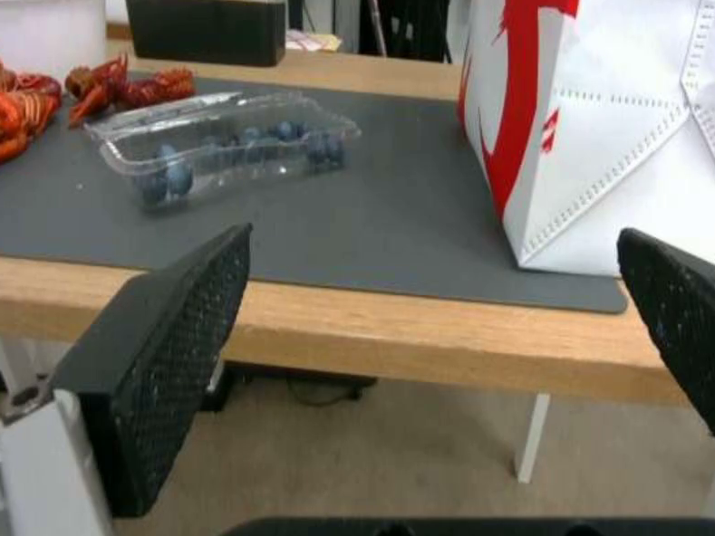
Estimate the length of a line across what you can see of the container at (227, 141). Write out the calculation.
Physical size ≈ 20.2 cm
Opposite edges: (109, 166), (344, 117)
Size in the image = √((344 − 109)² + (166 − 117)²) = 240 px
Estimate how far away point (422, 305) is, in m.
0.277
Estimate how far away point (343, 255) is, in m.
0.313
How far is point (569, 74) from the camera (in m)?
0.264
